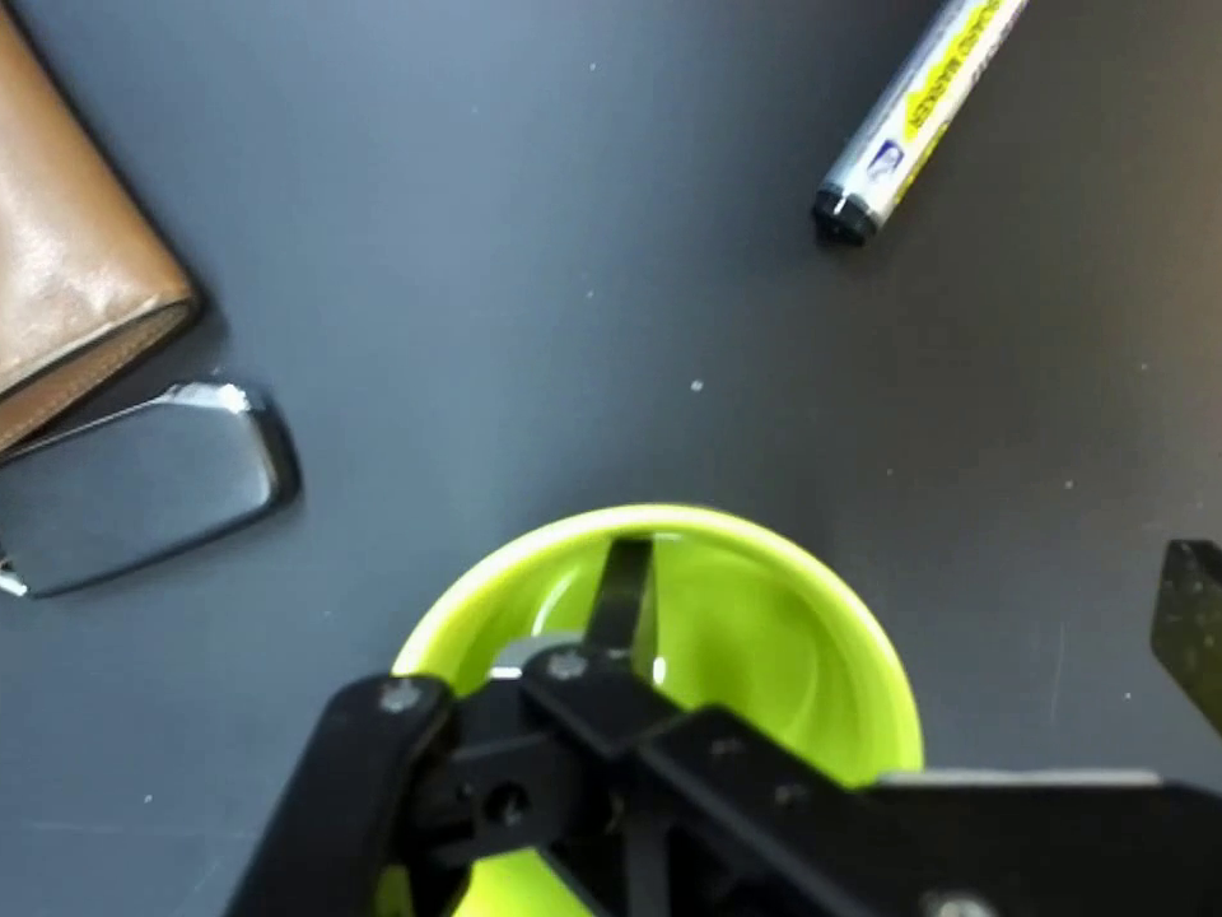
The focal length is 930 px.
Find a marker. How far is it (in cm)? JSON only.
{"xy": [872, 173], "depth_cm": 22.5}
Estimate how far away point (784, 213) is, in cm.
24.4
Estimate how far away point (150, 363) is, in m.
0.236
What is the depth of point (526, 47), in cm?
24.2
